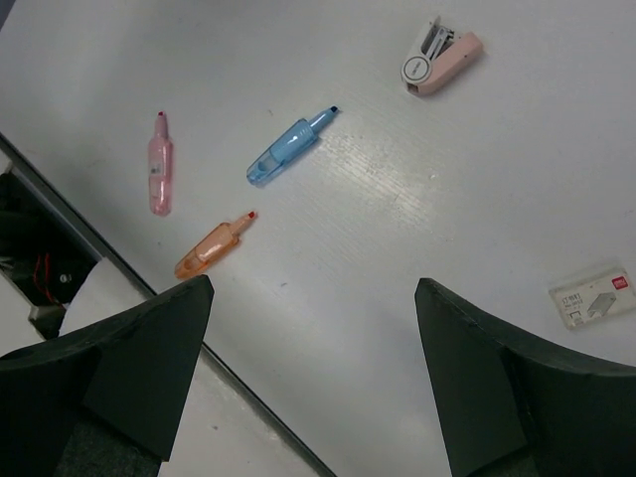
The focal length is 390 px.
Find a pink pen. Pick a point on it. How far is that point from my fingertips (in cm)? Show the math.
Where the fingertips would meet: pixel (311, 285), depth ~ 14.9 cm
Pink pen: pixel (160, 146), depth ~ 43.6 cm
Ahead = object depth - fingertip depth = 43.6 - 14.9 = 28.7 cm
Right of the fingertips ~ -18.1 cm
Down from the fingertips ~ -11.9 cm
Straight-line distance = sqrt(ahead**2 + right**2 + down**2) = sqrt(28.7**2 + (-18.1)**2 + (-11.9)**2) = 36.0 cm
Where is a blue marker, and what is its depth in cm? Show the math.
Location: (303, 133)
Edge pixels: (250, 183), (332, 106)
Size in pixels = sqrt((332 - 250)**2 + (183 - 106)**2) = 112 px
Actual size ~ 11.2 cm
Depth = focal length * actual size / size in pixels = 390 * 11.2 / 112 = 39.0 cm
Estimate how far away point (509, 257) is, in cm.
32.9
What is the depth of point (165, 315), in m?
0.11
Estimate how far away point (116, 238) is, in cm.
46.3
